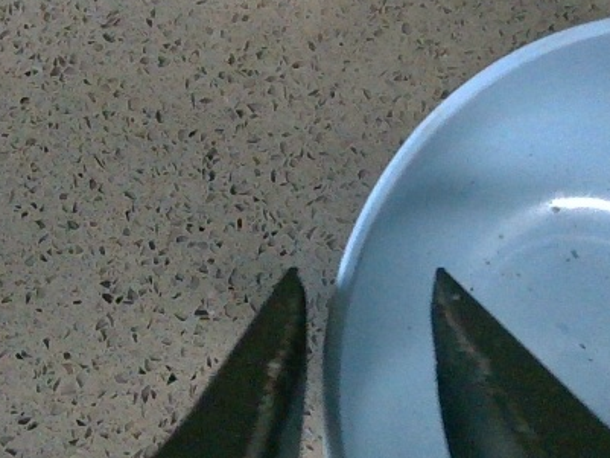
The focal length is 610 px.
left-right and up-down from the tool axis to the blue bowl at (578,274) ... 5.9 centimetres right; 3.0 centimetres down
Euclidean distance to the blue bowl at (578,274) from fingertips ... 7.7 centimetres
